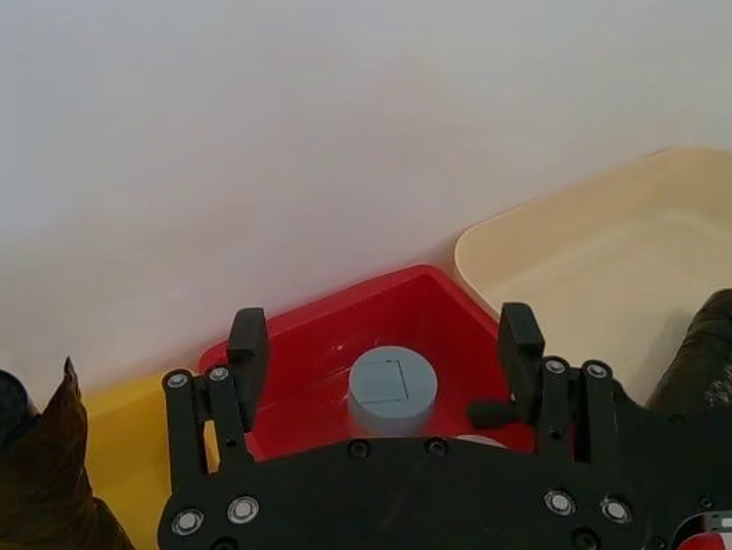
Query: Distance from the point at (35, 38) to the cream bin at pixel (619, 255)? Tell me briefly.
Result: I get 19.5 in.
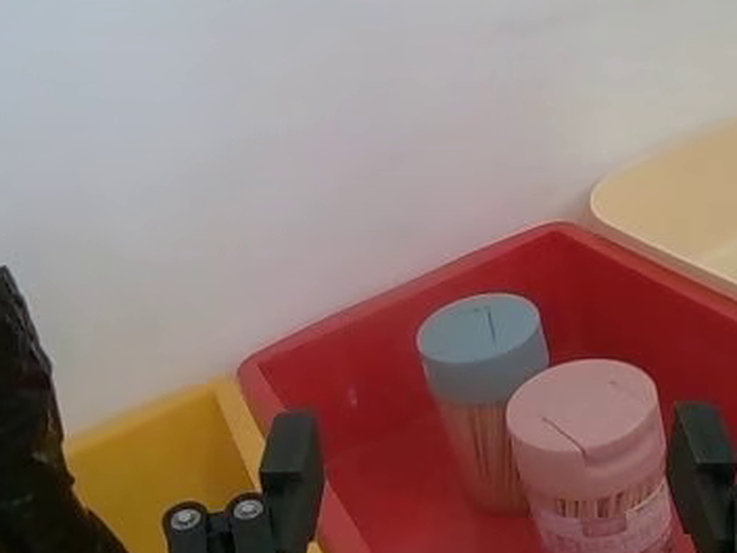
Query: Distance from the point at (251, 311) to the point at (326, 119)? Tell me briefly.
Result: I get 3.8 in.
